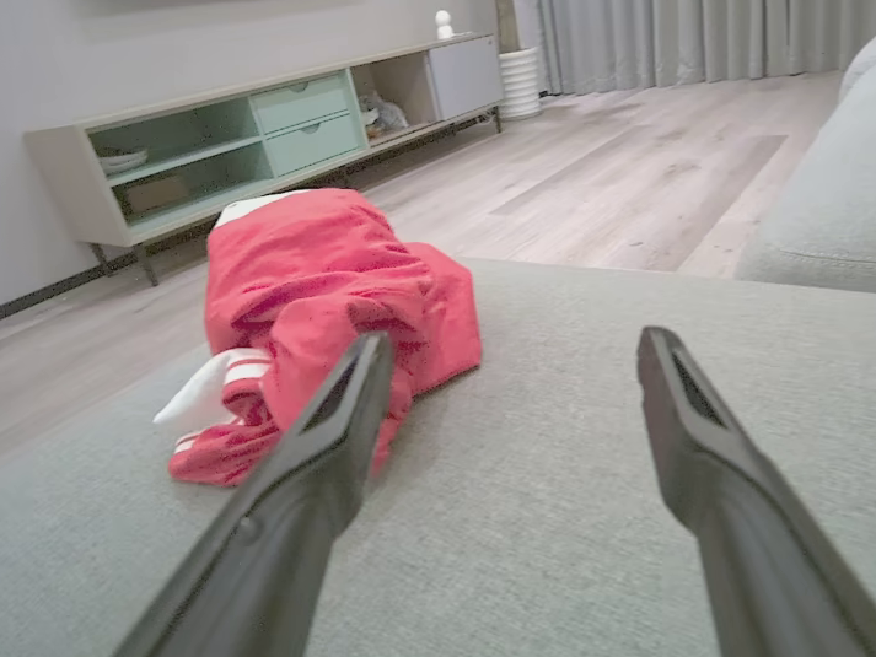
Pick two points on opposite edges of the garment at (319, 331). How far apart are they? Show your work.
Real span ≈ 15.7 cm
Opposite edges: (207, 344), (477, 315)
Span in the image = √((477 - 207)² + (344 - 315)²) = 272 px
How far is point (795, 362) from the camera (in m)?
0.317
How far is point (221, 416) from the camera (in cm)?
34.3
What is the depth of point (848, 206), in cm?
57.6
